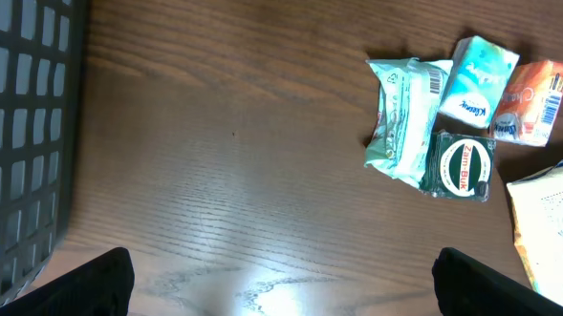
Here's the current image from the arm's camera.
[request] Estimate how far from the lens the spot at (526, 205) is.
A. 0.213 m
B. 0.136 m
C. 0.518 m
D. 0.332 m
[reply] D.
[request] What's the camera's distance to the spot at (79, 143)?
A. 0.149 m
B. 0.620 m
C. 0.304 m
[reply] C.
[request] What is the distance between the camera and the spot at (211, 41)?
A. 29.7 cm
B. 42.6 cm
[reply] A.
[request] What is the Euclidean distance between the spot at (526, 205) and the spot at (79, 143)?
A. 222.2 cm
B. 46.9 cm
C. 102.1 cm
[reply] B.
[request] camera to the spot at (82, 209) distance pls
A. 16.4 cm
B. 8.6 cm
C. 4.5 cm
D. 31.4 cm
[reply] D.
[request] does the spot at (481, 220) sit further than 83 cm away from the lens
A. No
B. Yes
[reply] A.
